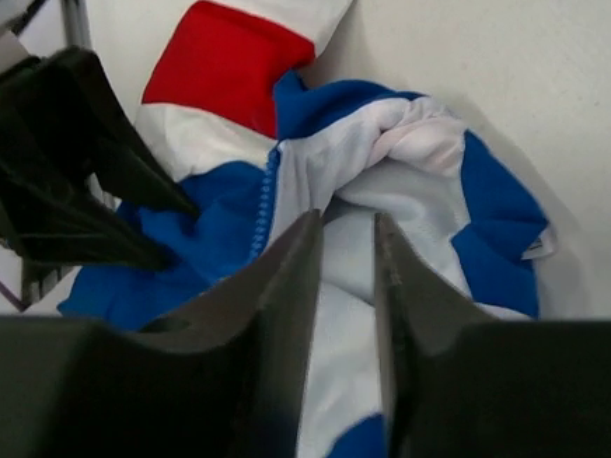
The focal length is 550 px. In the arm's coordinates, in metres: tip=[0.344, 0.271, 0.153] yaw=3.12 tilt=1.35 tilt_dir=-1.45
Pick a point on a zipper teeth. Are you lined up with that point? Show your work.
Zipper teeth: pixel (272, 163)
Going straight down, the gripper lands at: (512, 302)
Gap right in the image ≈ -0.077 m
Gap up in the image ≈ 0.056 m
Image right, in the arm's axes = (cos(yaw), sin(yaw)) = (cos(3.12), sin(3.12)) = (-1.000, 0.022)
Image up, in the arm's axes = (-sin(yaw), cos(yaw)) = (-0.022, -1.000)
Move = gap right × image right + gap up × image up = -0.077 × (-1.000, 0.022) + 0.056 × (-0.022, -1.000) = (0.076, -0.058) m
New position = tip + move = (0.344, 0.271) + (0.076, -0.058) = (0.420, 0.213) m
Length of the move = √(0.076² + (-0.058)²) = 0.096 m
Lined up (within 0.02 m)? 0.096 ≥ 0.02, so no
